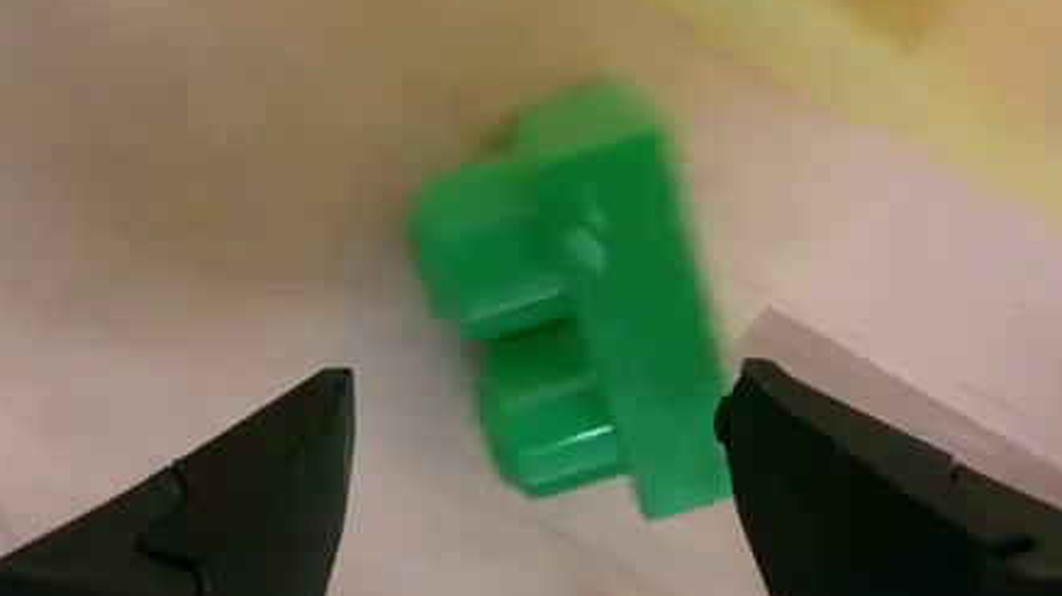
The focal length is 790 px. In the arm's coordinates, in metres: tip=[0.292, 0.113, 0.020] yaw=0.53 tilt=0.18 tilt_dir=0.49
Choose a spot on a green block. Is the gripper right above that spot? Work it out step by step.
Green block: at (549, 229)
Spot straight below the gripper: (519, 353)
Error right in the picture ≈ 0.003 m
Error up in the picture ≈ 0.021 m
Picture right, in the arm's axes = (cos(yaw), sin(yaw)) = (cos(0.53), sin(0.53)) = (0.863, 0.506)
Picture up, in the arm's axes = (-sin(yaw), cos(yaw)) = (-0.506, 0.863)
Move = error right · picture right + error up · picture up = 0.003 · (0.863, 0.506) + 0.021 · (-0.506, 0.863) = (-0.008, 0.020) m
Goal = tip + move = (0.292, 0.113) + (-0.008, 0.020) = (0.284, 0.133) m
Length of the move = √((-0.008)² + 0.020²) = 0.022 m
Lined up (within 0.02 m)? 0.022 ≥ 0.02, so no
